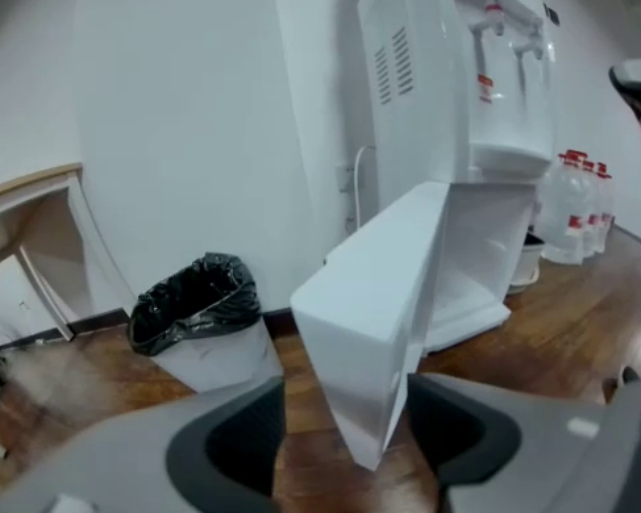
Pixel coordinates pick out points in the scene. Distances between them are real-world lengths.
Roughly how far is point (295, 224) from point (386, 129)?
26.7 cm

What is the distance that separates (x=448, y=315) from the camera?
38.0 cm

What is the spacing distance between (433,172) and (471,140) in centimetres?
6.9

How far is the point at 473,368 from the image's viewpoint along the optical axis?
0.33m

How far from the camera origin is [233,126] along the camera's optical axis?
0.32 metres

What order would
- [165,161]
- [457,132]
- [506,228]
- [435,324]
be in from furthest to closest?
[435,324] → [165,161] → [506,228] → [457,132]

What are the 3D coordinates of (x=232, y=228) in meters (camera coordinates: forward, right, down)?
(0.403, -0.186, -0.062)

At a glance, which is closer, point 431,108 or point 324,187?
point 431,108

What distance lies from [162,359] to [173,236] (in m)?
0.27

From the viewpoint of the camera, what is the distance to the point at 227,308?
0.871ft

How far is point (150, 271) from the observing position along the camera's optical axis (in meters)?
0.42

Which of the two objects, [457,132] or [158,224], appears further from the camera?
[158,224]

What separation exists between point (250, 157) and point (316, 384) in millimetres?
489

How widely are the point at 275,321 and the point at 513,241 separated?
0.59 m

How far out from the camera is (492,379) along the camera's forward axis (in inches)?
11.62

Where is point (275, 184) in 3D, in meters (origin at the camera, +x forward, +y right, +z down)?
(0.379, -0.088, -0.141)

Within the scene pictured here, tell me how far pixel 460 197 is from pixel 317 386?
447mm

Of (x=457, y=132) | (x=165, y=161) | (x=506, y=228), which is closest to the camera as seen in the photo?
(x=457, y=132)

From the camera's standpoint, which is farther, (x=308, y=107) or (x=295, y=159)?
(x=308, y=107)

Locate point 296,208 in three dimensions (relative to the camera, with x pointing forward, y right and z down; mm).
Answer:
(403, -49, -99)

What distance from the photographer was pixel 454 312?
37.9 centimetres

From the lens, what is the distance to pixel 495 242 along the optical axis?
29.7 centimetres

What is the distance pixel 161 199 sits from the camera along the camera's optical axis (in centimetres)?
35.7
